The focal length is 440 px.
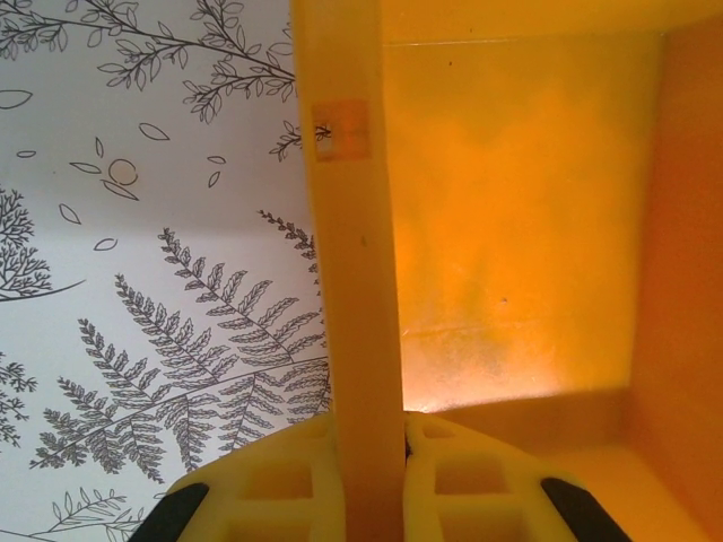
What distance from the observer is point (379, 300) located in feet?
0.191

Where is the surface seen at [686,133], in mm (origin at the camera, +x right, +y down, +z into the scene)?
(92, -39, 125)

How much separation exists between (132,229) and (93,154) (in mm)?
23

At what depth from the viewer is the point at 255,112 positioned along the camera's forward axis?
12.2 cm

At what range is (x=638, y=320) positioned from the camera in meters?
0.151

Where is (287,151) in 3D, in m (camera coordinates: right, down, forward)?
(-0.022, -0.034, 0.126)

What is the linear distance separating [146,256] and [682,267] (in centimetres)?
16.0

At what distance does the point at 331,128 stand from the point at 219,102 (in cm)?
8.3

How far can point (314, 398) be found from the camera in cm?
14.7

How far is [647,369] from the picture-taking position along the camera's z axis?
0.149m

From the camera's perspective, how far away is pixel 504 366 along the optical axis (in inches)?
5.94

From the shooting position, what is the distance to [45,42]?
0.112 m

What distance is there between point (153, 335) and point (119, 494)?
60mm

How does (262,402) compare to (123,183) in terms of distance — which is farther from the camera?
(262,402)

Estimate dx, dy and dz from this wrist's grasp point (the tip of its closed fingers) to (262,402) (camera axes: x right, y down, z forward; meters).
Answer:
(-0.036, 0.009, 0.052)

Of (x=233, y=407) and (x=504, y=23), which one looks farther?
(x=233, y=407)

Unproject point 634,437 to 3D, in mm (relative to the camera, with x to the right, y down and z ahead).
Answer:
(98, 60, 158)

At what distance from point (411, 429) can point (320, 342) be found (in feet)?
0.222

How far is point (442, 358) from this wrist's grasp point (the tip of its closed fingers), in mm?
58

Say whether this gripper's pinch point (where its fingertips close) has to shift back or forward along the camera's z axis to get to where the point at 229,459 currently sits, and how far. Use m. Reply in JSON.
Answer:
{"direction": "back", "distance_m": 0.024}

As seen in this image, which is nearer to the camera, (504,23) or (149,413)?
(504,23)

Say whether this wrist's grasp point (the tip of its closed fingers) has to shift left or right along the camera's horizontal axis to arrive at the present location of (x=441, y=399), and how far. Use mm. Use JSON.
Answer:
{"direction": "right", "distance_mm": 24}

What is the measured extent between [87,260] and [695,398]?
0.184m

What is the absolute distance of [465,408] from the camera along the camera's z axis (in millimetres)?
153

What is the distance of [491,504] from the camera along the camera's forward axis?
0.057 m
